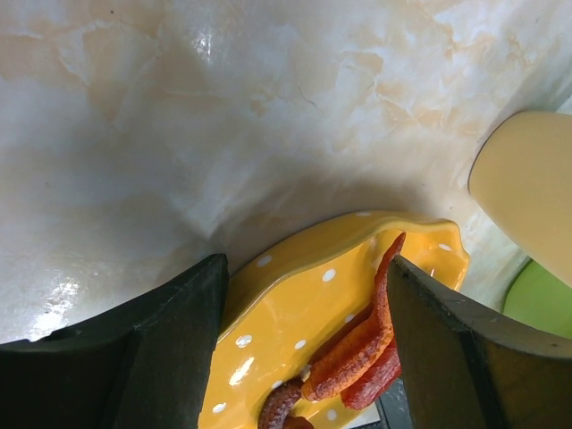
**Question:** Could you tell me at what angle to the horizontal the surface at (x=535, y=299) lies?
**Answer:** 69 deg

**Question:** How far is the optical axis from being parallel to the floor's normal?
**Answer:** 48 deg

